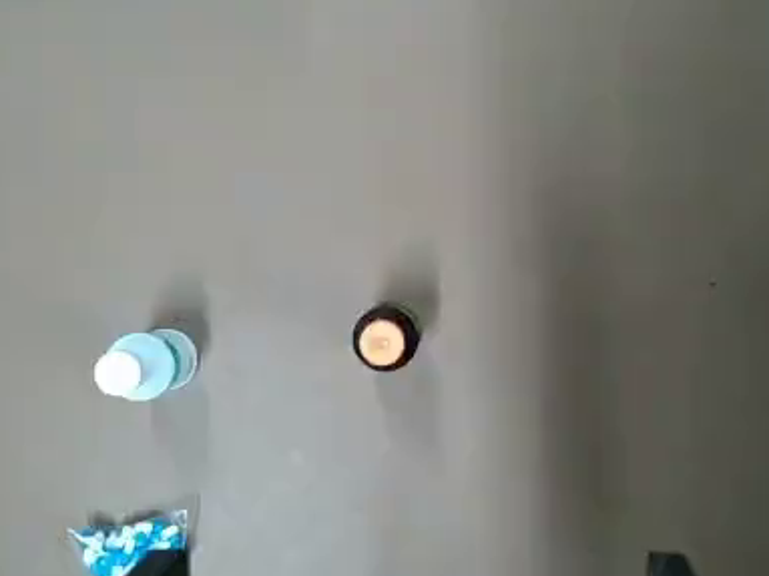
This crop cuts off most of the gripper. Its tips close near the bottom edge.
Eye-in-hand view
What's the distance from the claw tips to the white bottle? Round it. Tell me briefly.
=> About 40cm straight-line.
